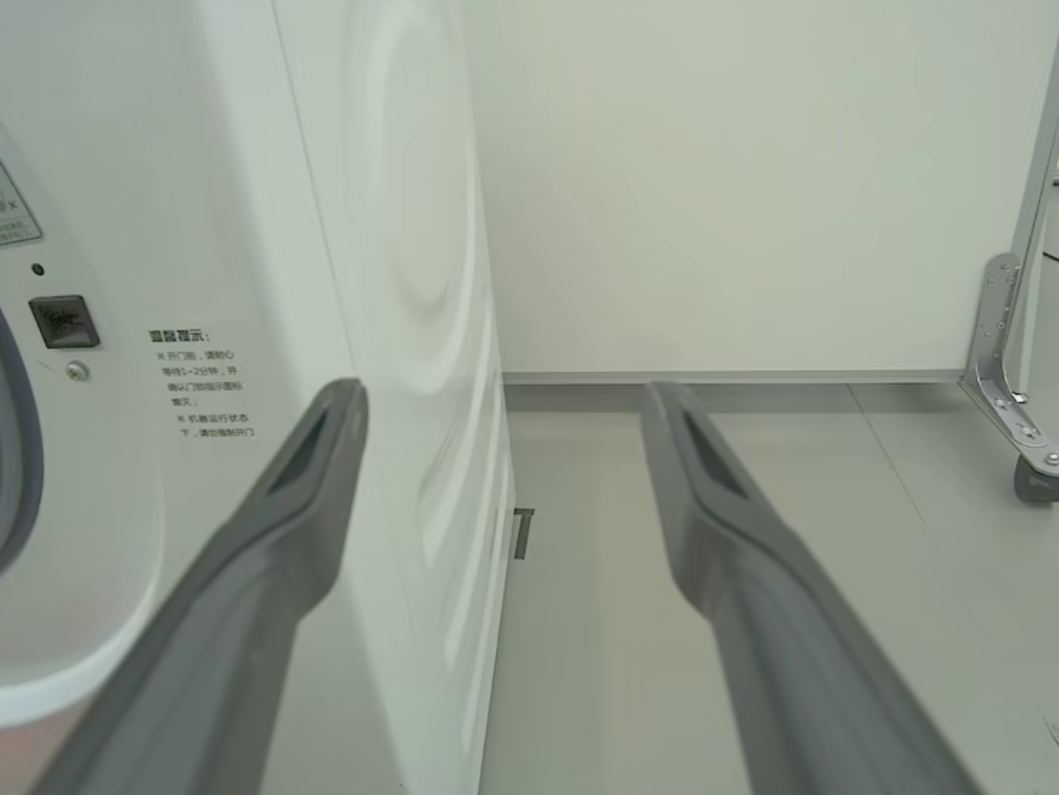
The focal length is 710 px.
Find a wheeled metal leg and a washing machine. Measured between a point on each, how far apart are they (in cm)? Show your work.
Wheeled metal leg: at (1043, 468), depth ≈ 69.9 cm
Washing machine: at (22, 196), depth ≈ 22.9 cm
Gap across the image ≈ 74.6 cm
Depth gap = 69.9 − 22.9 = 47.0 cm
Straight-line distance = √(gap across the image² + depth gap²) = √(74.6² + 47.0²) = 88.2 cm
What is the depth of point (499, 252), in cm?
84.5
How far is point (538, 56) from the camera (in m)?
0.732
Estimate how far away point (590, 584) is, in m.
0.697
